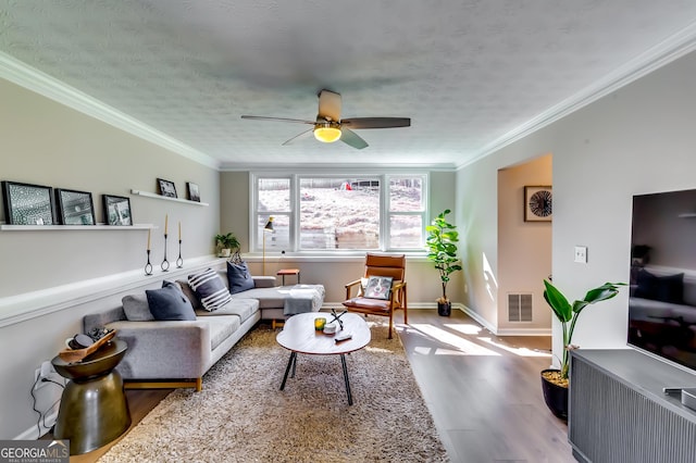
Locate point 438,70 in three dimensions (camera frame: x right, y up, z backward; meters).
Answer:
(0.61, 1.09, -2.06)

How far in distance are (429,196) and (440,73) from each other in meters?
3.27

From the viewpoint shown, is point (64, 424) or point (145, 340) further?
point (145, 340)

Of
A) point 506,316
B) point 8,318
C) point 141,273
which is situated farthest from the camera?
point 506,316

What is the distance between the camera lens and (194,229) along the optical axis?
4.36 meters

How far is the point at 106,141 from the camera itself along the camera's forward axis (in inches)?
109

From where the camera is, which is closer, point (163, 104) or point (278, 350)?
point (163, 104)

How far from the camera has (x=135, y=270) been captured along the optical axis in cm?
313

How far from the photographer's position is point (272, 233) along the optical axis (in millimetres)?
5320

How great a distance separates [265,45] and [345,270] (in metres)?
3.80

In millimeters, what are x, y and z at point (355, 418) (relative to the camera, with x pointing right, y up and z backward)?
(51, -1340, -2176)

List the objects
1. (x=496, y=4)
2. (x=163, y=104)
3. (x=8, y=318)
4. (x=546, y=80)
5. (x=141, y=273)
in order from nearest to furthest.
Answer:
(x=496, y=4)
(x=8, y=318)
(x=546, y=80)
(x=163, y=104)
(x=141, y=273)

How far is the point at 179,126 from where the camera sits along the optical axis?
3.24 meters

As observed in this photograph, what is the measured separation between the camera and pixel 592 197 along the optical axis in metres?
2.38

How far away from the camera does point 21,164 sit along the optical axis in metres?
2.05

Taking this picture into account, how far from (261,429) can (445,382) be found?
5.22ft

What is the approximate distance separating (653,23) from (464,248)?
11.7 ft

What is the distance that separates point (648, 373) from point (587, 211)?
1281 millimetres

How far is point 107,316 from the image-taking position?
2.47m

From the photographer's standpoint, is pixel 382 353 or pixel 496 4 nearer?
pixel 496 4

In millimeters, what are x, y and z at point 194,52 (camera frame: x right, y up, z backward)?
(-938, 1091, -1857)

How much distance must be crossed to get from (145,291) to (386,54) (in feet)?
9.12

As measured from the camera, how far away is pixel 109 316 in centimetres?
250
